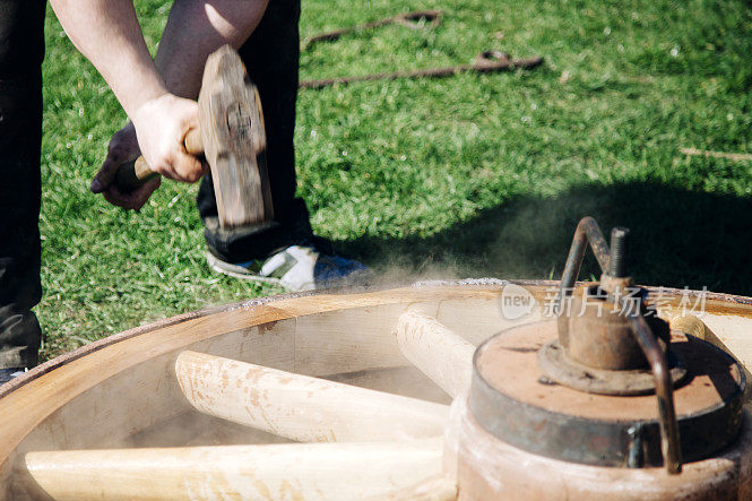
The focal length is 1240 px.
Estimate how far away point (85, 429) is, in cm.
121.6
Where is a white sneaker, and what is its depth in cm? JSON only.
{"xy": [296, 269], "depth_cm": 206.5}
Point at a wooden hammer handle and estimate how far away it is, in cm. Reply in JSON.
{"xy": [141, 166], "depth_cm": 148.9}
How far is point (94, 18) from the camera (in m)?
1.283
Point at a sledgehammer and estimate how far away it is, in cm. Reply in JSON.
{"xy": [225, 143], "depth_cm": 115.9}
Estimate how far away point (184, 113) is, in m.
1.243
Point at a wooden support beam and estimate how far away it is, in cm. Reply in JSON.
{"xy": [232, 475], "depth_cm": 108.0}
